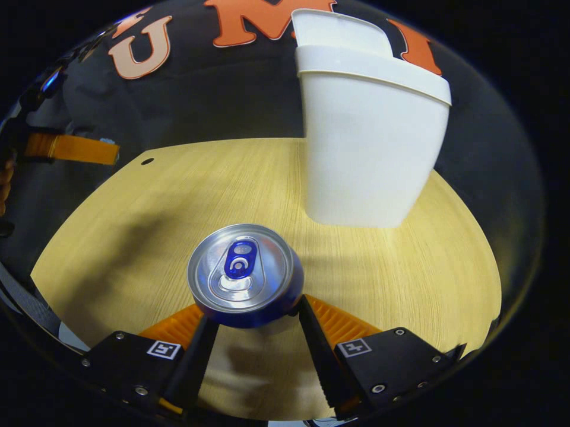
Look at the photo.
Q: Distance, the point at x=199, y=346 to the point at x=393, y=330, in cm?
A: Looks like 10.5 centimetres.
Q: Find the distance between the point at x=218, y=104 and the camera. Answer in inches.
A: Somewhere near 14.6 inches.
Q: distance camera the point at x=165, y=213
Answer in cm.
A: About 27.5 centimetres from the camera.
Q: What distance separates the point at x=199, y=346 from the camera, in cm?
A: 6.9 centimetres from the camera.
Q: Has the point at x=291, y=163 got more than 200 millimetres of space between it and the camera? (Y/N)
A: Y
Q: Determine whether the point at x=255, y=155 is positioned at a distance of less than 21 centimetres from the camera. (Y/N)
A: N
